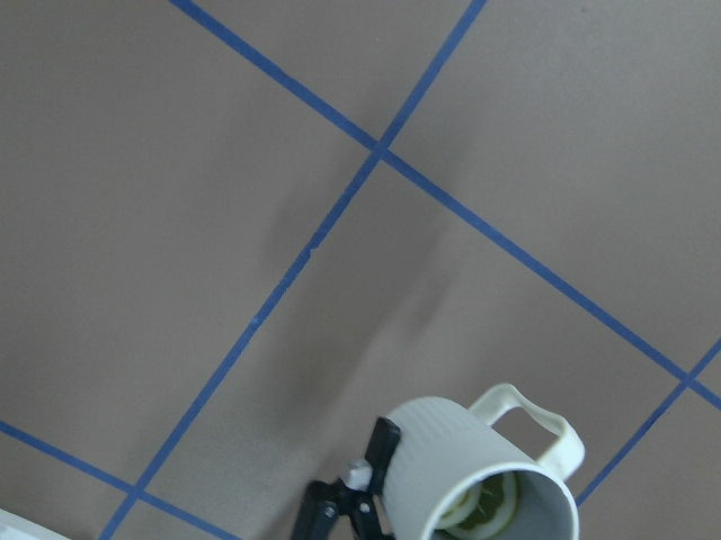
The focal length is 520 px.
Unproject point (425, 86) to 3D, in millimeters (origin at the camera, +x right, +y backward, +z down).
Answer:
(53, -429, -153)

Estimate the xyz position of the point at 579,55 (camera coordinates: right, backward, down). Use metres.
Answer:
(0.182, -0.435, -0.181)

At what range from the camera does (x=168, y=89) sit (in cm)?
41.1

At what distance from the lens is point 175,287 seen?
0.45 meters

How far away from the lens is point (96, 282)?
445mm

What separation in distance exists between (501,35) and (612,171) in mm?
155

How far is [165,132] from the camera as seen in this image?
0.42 meters

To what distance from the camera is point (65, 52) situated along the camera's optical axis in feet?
1.30

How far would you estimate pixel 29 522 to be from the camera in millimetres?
496

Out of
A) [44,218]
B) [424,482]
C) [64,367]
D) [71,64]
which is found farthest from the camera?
[64,367]

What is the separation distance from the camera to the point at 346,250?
46.0 cm

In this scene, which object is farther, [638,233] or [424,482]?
[638,233]

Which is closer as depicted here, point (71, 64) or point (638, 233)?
point (71, 64)

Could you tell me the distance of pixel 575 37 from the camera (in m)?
0.43

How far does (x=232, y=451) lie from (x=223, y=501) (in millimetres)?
56

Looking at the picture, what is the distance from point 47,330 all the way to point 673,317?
1.895 ft

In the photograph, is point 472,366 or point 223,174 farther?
point 472,366

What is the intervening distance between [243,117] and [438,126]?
16.0 cm

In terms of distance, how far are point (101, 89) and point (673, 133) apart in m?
0.48

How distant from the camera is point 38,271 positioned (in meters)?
0.44

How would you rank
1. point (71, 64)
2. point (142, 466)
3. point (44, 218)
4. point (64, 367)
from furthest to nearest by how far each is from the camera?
point (142, 466)
point (64, 367)
point (44, 218)
point (71, 64)

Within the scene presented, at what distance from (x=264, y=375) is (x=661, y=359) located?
39.1cm

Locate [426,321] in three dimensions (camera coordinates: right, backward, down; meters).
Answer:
(0.060, -0.485, 0.045)
